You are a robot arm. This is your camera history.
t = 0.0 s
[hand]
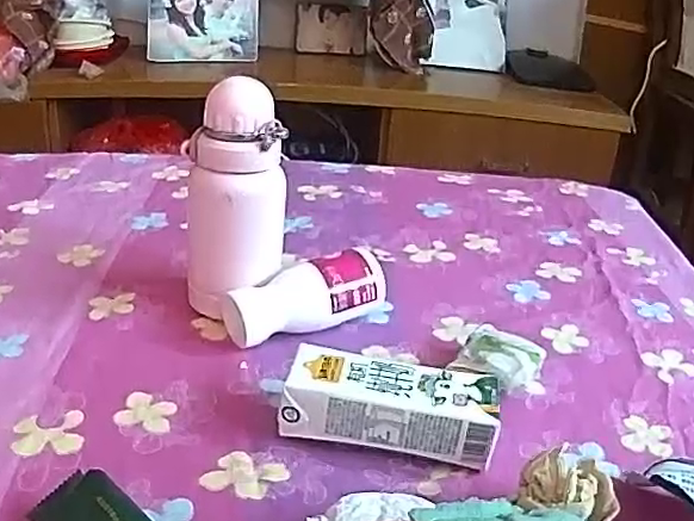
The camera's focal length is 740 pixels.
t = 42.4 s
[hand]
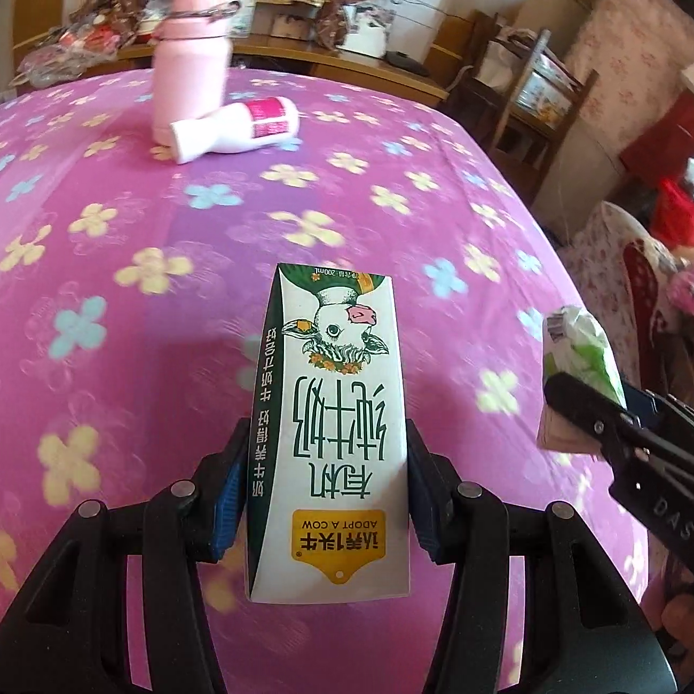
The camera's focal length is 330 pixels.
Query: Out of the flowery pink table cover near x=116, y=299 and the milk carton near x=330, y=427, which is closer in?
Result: The milk carton
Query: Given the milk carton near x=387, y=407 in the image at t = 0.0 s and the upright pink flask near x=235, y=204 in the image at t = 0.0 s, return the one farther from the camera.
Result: The upright pink flask
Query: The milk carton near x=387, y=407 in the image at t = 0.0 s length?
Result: 11.8 centimetres
